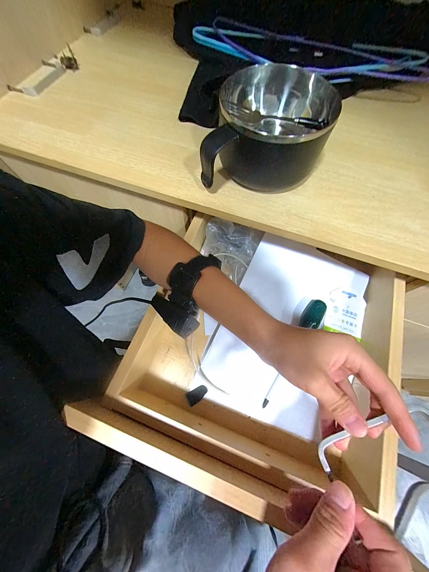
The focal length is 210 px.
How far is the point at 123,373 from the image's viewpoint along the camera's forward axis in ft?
0.935

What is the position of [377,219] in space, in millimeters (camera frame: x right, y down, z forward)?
(231, -94, 299)

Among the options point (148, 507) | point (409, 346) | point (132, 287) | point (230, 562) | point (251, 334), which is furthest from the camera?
point (132, 287)

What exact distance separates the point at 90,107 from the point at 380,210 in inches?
20.45

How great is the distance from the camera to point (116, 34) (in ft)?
1.641

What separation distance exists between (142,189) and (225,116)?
0.151 metres

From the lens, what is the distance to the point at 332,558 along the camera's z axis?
0.135m

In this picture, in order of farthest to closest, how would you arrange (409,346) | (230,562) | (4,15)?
(409,346)
(4,15)
(230,562)

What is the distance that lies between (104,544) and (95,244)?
0.402m

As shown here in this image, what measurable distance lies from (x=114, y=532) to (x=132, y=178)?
1.667 ft

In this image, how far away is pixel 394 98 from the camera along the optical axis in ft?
1.338

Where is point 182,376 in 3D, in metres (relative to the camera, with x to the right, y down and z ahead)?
(-0.053, 0.151, 0.353)

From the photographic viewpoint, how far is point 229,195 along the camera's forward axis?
31.2 cm

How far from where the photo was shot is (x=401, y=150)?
0.355m

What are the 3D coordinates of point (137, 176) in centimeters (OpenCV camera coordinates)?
(-11.7, -16.7, 32.3)

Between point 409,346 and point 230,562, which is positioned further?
point 409,346

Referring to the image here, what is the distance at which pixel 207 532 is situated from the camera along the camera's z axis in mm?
285

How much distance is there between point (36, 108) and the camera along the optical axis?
0.385 m

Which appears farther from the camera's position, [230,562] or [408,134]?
[408,134]

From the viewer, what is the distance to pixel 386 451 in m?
0.253

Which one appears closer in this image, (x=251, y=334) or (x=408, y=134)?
(x=251, y=334)

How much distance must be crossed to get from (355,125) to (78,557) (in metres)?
0.791

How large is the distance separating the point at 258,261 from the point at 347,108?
336 mm
